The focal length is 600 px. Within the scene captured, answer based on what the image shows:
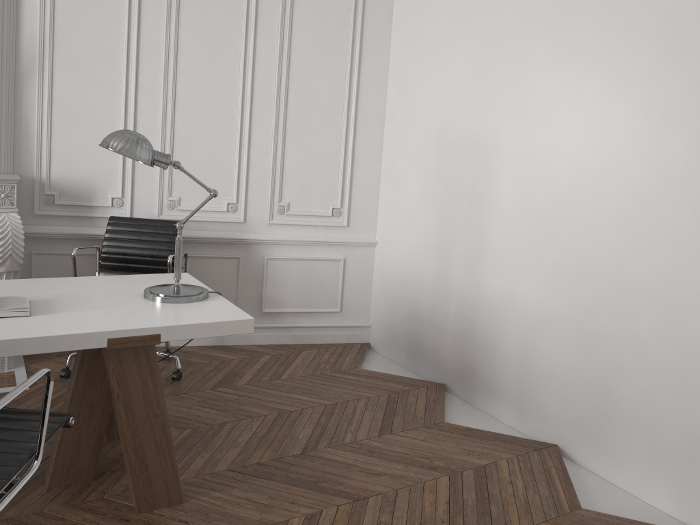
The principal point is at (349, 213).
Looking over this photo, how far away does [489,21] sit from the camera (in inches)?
141

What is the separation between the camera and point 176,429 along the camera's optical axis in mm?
2988

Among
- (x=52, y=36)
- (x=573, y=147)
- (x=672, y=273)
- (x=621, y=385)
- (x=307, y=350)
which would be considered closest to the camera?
(x=672, y=273)

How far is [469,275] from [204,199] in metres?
1.87

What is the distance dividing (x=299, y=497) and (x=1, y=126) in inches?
114

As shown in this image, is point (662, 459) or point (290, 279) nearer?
point (662, 459)

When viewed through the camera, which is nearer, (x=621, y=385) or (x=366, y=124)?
(x=621, y=385)

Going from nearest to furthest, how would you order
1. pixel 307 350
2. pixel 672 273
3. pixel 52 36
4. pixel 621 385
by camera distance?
pixel 672 273 < pixel 621 385 < pixel 52 36 < pixel 307 350

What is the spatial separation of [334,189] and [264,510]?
8.14ft

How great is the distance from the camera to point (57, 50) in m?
3.85

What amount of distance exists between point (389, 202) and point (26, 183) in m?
2.43

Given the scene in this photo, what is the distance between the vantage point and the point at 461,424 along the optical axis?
11.1 ft

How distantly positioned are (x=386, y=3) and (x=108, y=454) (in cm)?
339

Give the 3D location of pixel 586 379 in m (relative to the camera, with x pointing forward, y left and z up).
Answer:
(2.98, -1.17, -0.82)

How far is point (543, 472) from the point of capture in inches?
111

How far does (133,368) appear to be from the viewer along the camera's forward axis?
221 centimetres

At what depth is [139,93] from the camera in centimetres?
401

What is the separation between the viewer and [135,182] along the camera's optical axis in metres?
4.06

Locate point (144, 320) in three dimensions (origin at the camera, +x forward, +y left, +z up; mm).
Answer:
(2221, 755, -393)

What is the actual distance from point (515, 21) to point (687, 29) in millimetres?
1012

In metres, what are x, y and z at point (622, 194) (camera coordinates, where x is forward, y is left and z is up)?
(2.82, -1.27, 0.09)

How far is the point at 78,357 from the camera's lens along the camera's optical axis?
7.97 feet

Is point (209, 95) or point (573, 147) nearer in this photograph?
point (573, 147)
